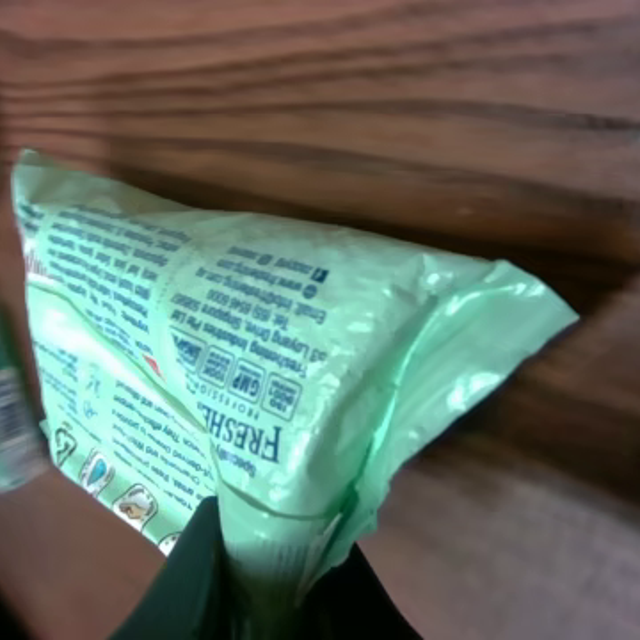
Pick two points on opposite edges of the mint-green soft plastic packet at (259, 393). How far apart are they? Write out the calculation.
Physical span ≈ 4.8 cm
Opposite edges: (226, 540), (300, 220)
Span in pixels = √((300 − 226)² + (540 − 220)²) = 328 px
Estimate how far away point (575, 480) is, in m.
0.089
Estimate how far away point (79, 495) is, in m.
0.242
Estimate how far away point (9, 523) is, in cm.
33.5
